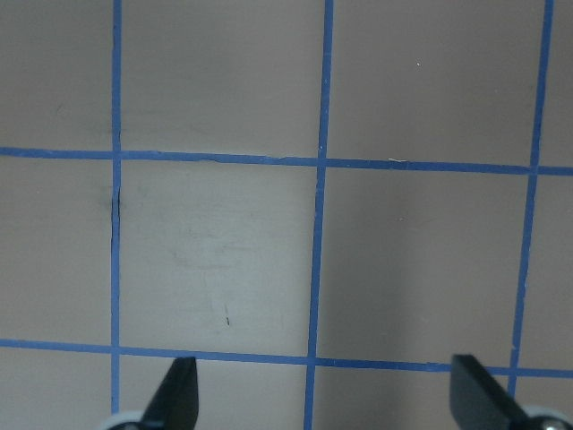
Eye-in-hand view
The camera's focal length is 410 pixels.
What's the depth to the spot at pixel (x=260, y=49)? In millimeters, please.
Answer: 471 mm
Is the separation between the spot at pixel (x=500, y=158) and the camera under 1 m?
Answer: Yes
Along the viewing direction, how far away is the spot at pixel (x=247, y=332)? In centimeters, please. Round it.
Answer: 50 cm
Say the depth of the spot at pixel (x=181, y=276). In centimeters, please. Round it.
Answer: 50 cm
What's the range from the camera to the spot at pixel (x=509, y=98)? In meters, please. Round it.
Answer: 0.47 m
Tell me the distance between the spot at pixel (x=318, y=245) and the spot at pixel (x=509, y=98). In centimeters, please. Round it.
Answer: 27 cm
